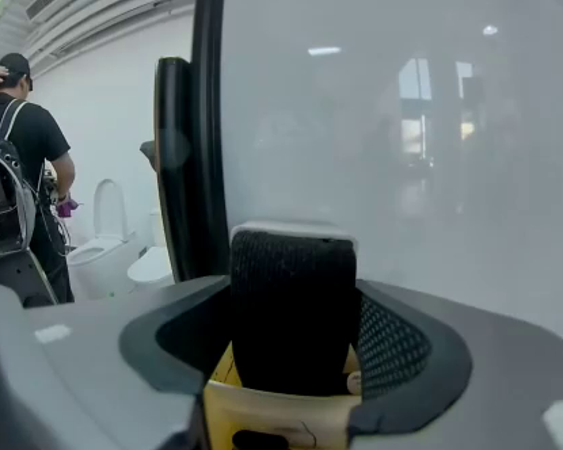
What's the distance to the eraser near x=293, y=289 from the camera position in inches? Tell me briefly.
=> Approximately 3.7 in.
hey which is further back, pixel x=129, y=60 or pixel x=242, y=88
Tell me briefly.
=> Pixel x=129, y=60 is the farther one.
depth of pixel x=350, y=22
In inches, please. Tell me briefly.
=> The depth is 2.9 in.
Give an estimate of the distance between the eraser near x=293, y=289 and pixel x=358, y=183. In inches, please. Tell me briefly.
=> Around 2.4 in.
What's the camera's distance to pixel x=357, y=134 in inches? Tell me briefly.
=> It's roughly 3.7 in from the lens.
what depth is pixel x=423, y=156 at
In inches, please. Tell me briefly.
=> 3.6 in from the camera.
